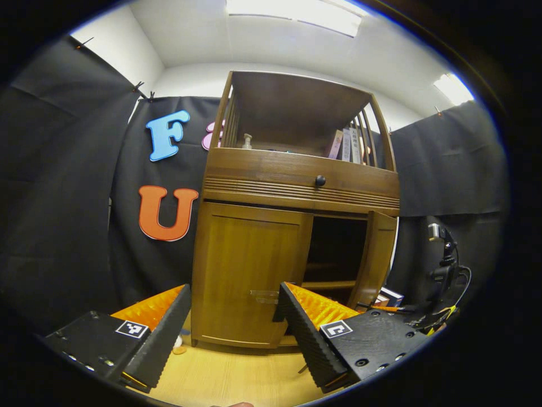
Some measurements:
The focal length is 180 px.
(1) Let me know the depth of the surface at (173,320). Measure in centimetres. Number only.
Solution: 8.0
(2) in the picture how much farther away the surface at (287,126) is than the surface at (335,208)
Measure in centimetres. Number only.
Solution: 44.3
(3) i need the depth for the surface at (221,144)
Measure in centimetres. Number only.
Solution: 54.5
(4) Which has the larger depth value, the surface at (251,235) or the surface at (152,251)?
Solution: surface at (152,251)
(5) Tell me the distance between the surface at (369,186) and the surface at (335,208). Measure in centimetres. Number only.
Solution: 13.2
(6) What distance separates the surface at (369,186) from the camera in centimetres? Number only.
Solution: 43.8
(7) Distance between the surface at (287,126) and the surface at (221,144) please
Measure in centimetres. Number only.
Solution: 46.3
